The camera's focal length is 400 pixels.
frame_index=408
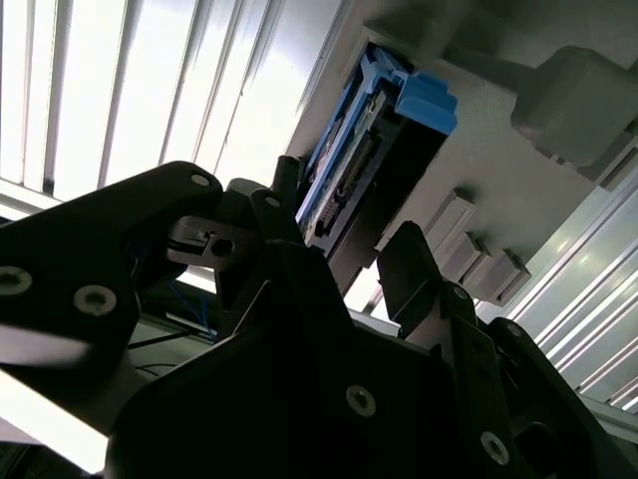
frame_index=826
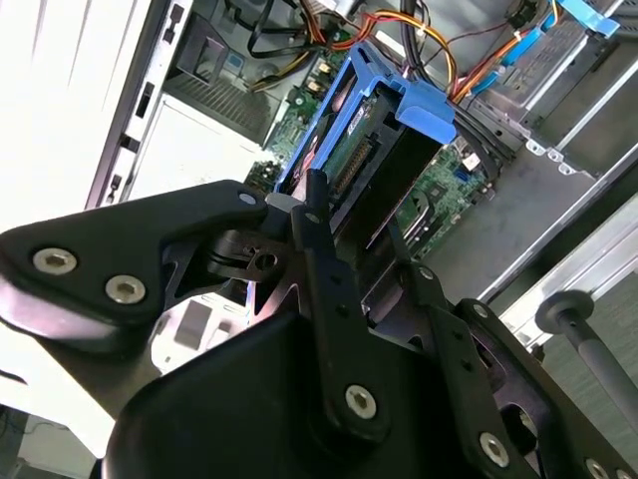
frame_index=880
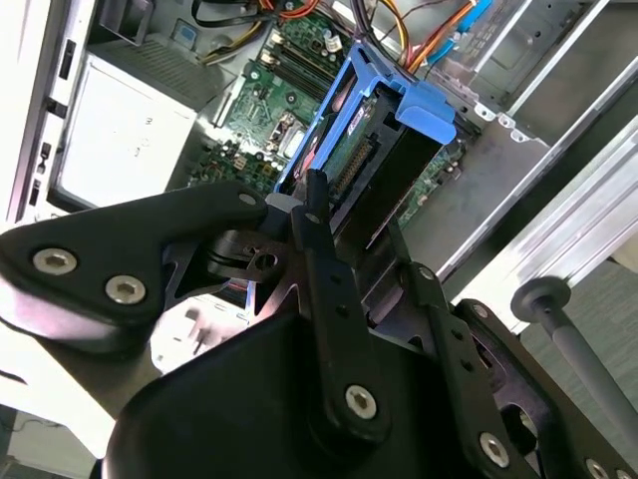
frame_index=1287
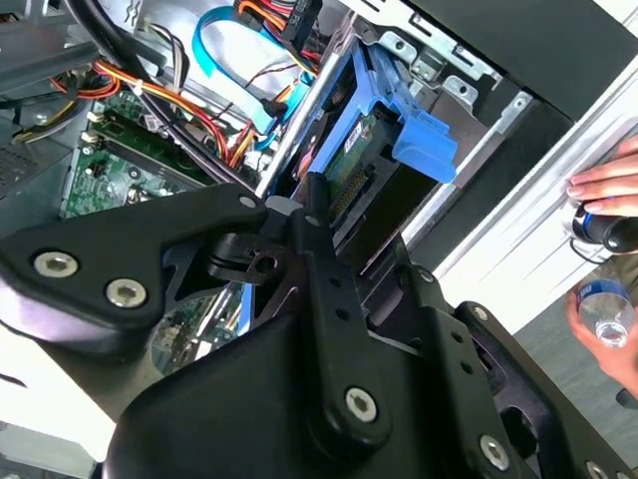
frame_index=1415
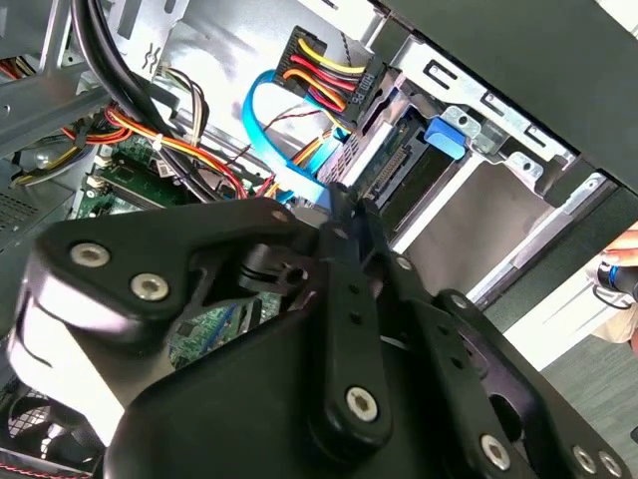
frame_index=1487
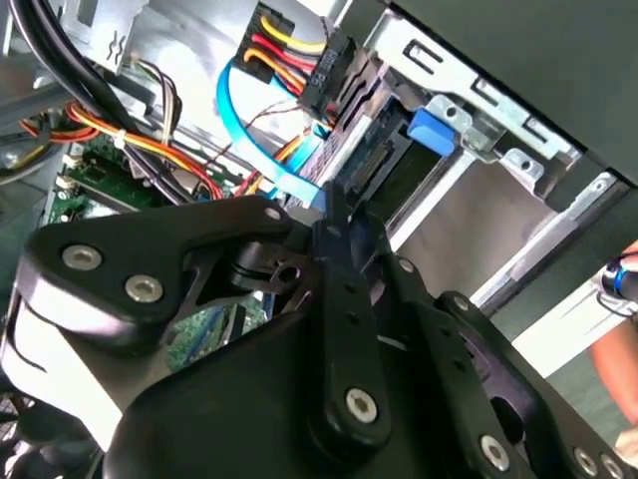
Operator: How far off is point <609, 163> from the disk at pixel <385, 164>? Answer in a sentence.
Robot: The 3D distance between the disk at pixel <385, 164> and point <609, 163> comes to 7.4 cm.
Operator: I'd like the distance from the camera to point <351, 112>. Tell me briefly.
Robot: Point <351, 112> appears at a camera distance of 17.8 cm.
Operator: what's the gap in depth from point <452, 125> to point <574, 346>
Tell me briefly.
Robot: The extra depth of point <574, 346> over point <452, 125> is 27.6 cm.
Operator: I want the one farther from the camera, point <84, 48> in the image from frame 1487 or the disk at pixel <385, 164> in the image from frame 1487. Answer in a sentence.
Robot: Ranking point <84, 48> in the image from frame 1487 and the disk at pixel <385, 164> in the image from frame 1487 by depth, the farther comes out as point <84, 48> in the image from frame 1487.
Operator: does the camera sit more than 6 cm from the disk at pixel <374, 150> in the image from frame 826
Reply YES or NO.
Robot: YES
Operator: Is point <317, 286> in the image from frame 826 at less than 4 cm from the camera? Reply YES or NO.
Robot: NO
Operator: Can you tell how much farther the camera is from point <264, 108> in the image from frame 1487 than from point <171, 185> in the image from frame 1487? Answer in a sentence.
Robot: Along the optical axis, point <264, 108> in the image from frame 1487 is offset behind point <171, 185> in the image from frame 1487 by 4.9 cm.
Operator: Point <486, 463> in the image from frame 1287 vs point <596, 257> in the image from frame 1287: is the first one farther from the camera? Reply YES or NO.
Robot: NO
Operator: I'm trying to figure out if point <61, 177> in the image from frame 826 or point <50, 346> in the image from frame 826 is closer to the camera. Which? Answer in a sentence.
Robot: Of point <61, 177> in the image from frame 826 and point <50, 346> in the image from frame 826, the one in front from the camera's view is point <50, 346> in the image from frame 826.
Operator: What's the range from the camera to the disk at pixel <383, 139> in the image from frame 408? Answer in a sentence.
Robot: The disk at pixel <383, 139> in the image from frame 408 lies at roughly 11.7 cm from the camera.
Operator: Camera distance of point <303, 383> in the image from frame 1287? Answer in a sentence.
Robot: Seen from the camera, point <303, 383> in the image from frame 1287 lies at a depth of 7.1 cm.
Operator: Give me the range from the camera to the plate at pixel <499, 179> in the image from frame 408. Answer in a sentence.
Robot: Along the camera's viewing axis, the plate at pixel <499, 179> in the image from frame 408 is 27.7 cm out.
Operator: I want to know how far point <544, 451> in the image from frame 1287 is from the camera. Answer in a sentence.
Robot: From the lens, point <544, 451> in the image from frame 1287 is about 8.6 cm away.
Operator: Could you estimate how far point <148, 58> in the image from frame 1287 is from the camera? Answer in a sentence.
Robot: The distance from the camera to point <148, 58> in the image from frame 1287 is 31.9 cm.
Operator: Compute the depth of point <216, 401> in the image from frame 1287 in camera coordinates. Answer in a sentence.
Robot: The range from the camera to point <216, 401> in the image from frame 1287 is 6.1 cm.
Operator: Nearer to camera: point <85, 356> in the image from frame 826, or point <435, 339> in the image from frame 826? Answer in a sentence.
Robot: Of point <85, 356> in the image from frame 826 and point <435, 339> in the image from frame 826, the camera is closer to point <85, 356> in the image from frame 826.
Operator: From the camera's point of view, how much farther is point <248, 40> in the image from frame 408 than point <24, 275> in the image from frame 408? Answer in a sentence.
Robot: The depth gap between point <24, 275> in the image from frame 408 and the farther point <248, 40> in the image from frame 408 is 18.4 cm.
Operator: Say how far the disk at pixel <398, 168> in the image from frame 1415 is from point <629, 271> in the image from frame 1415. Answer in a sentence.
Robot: The distance from the disk at pixel <398, 168> in the image from frame 1415 to point <629, 271> in the image from frame 1415 is 29.9 cm.
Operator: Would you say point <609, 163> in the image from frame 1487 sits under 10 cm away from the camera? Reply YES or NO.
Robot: NO
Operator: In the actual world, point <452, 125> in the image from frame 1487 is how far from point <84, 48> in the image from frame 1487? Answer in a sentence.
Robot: The straight-line distance between point <452, 125> in the image from frame 1487 and point <84, 48> in the image from frame 1487 is 20.6 cm.
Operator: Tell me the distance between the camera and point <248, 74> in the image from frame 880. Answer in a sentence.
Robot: From the lens, point <248, 74> in the image from frame 880 is about 40.2 cm away.
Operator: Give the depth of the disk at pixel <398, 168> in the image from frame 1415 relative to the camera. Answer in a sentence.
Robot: From where the picture was taken, the disk at pixel <398, 168> in the image from frame 1415 is about 17.2 cm away.
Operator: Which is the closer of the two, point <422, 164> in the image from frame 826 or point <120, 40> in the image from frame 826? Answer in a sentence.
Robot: Checking point <422, 164> in the image from frame 826 against point <120, 40> in the image from frame 826, the one with less depth is point <422, 164> in the image from frame 826.
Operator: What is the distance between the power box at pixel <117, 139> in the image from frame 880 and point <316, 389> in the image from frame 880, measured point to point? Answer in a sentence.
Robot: distance from the power box at pixel <117, 139> in the image from frame 880 to point <316, 389> in the image from frame 880 is roughly 29.0 cm
